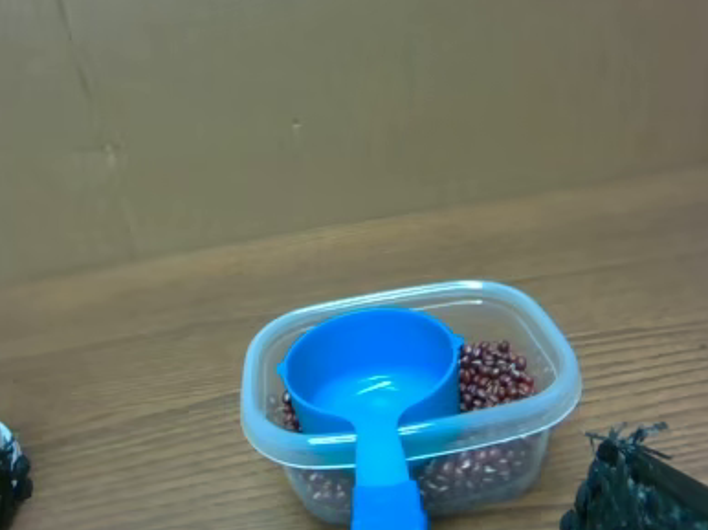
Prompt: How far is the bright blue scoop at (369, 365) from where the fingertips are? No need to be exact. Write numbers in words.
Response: Two hundred fifty-three millimetres.

